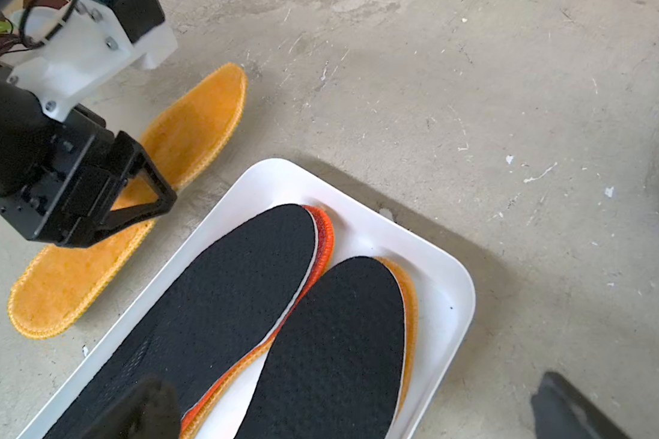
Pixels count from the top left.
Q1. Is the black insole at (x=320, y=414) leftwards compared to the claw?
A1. Yes

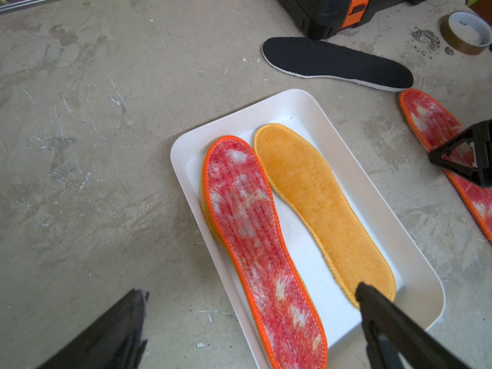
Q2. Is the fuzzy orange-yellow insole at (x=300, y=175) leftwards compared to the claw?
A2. No

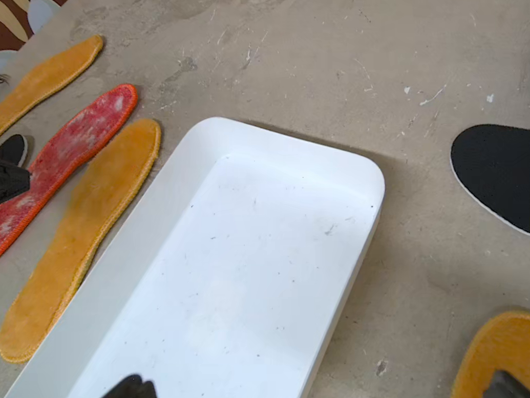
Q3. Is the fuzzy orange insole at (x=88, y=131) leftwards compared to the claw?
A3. Yes

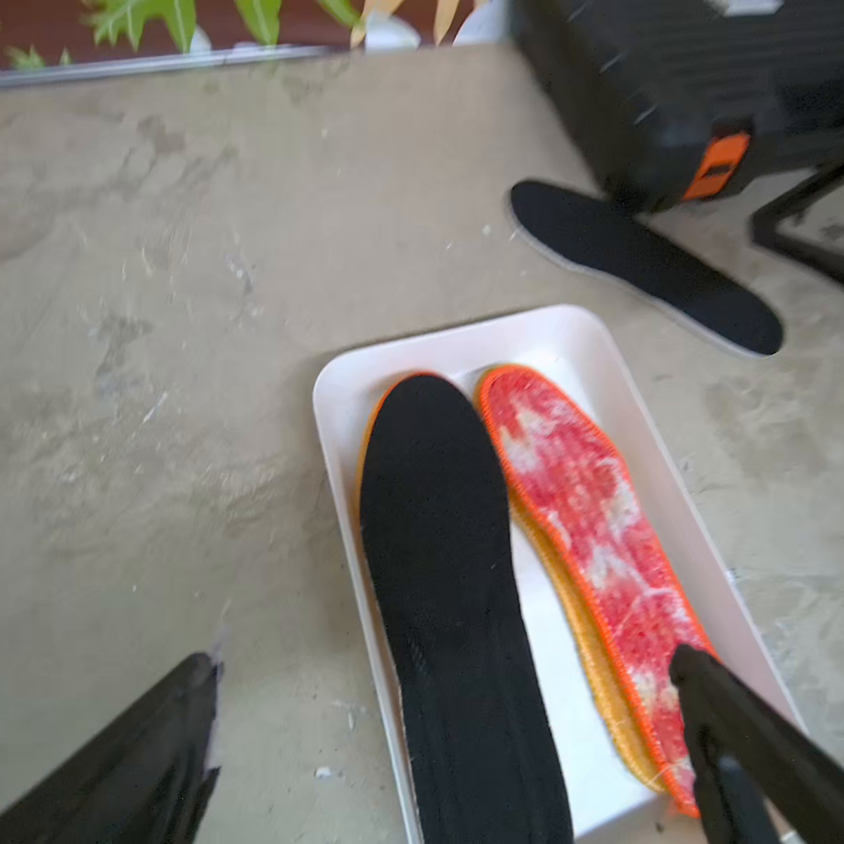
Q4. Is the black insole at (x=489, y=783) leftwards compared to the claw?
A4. No

